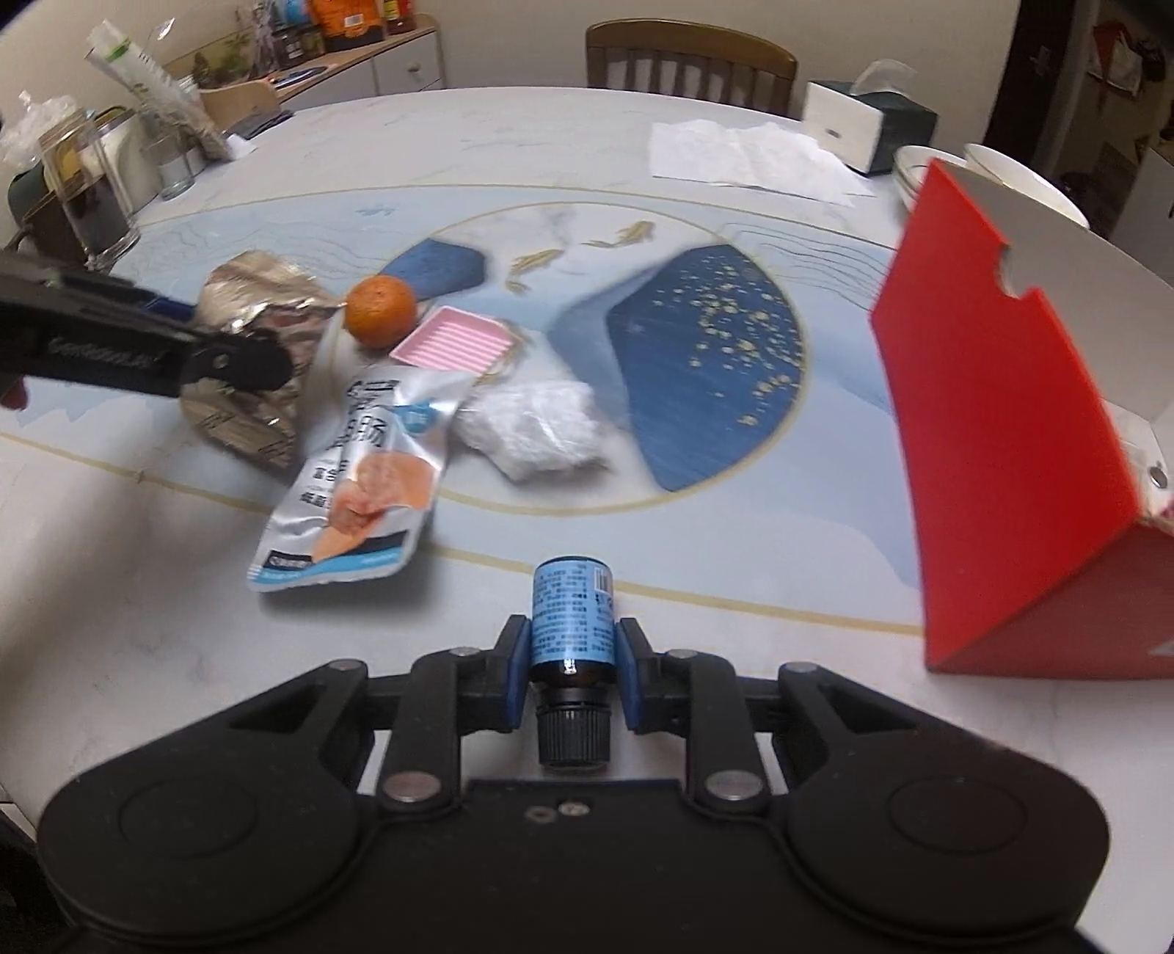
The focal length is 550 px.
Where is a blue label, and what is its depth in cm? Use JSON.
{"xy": [572, 591], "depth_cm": 14.4}
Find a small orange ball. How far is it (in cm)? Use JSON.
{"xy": [381, 306], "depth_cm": 23.9}
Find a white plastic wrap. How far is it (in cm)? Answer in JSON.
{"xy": [540, 425], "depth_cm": 19.8}
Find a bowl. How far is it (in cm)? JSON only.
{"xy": [984, 160], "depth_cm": 27.3}
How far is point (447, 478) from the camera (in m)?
0.21
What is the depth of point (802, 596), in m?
0.19
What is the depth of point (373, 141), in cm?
44.7
